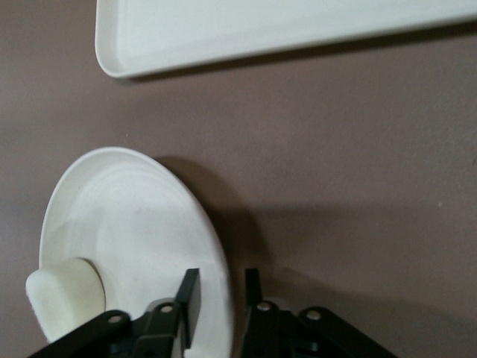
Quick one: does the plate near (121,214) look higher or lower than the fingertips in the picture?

higher

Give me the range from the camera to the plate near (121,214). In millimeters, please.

roughly 222 millimetres

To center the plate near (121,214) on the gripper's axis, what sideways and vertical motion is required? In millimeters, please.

left 80 millimetres, then up 26 millimetres

